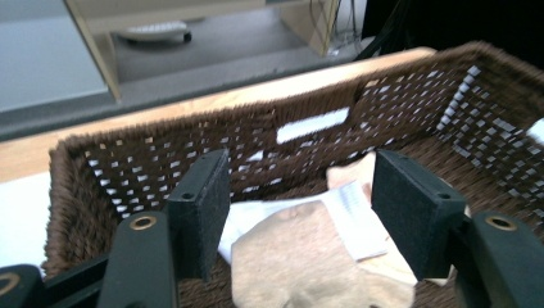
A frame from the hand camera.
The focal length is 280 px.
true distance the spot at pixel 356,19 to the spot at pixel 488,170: 1650 mm.
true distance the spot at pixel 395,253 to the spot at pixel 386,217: 174 mm.
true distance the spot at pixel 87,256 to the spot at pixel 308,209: 148 mm.
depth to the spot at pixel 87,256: 156 mm.
